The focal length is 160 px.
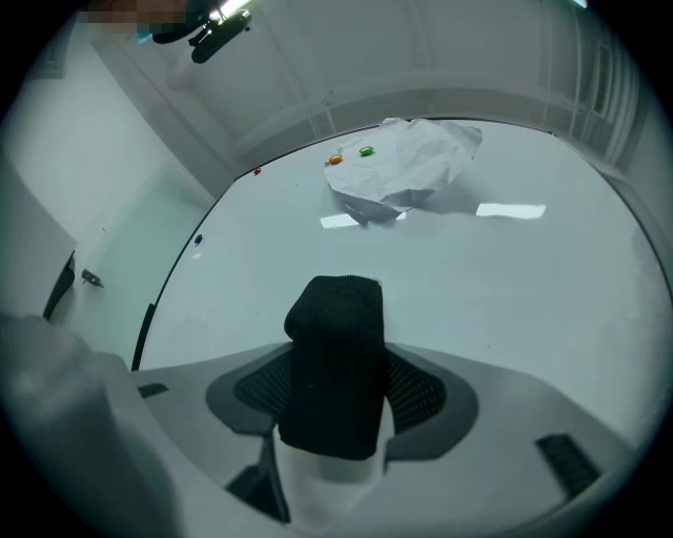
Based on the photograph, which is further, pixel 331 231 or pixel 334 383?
pixel 331 231

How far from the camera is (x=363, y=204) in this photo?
170 millimetres

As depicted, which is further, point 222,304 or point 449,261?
point 222,304

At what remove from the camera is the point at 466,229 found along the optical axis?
0.393ft

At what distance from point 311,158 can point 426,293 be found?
15.85 inches

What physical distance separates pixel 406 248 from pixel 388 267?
0.082 feet

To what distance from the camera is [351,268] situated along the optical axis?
0.142m

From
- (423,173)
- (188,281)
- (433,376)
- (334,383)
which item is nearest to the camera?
(433,376)

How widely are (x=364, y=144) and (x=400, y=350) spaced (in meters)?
0.360

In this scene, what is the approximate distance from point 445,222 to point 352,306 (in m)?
0.121

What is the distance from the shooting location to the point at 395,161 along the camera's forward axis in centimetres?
18.3

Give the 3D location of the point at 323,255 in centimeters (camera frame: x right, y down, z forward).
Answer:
(-1.0, -1.1, 16.3)

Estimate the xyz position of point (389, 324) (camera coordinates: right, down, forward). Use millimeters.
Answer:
(40, 41, 106)

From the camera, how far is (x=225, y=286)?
0.200 metres

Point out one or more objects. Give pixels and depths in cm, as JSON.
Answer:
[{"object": "black eraser", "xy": [333, 361], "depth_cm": 8.8}]

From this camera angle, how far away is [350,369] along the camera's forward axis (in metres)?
0.086

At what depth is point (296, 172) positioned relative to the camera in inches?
12.98

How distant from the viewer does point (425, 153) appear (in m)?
0.149
